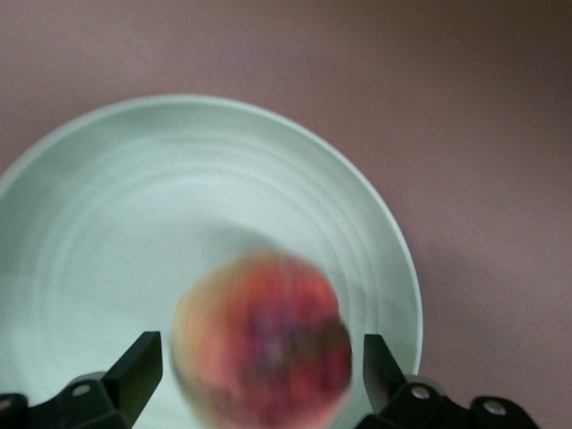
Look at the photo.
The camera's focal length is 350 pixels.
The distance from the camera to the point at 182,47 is 0.179 m.
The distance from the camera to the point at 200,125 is 0.169 m.
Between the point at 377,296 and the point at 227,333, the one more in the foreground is the point at 227,333.
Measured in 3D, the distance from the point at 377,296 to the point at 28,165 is 0.183 m.
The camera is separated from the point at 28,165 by 0.158 m.
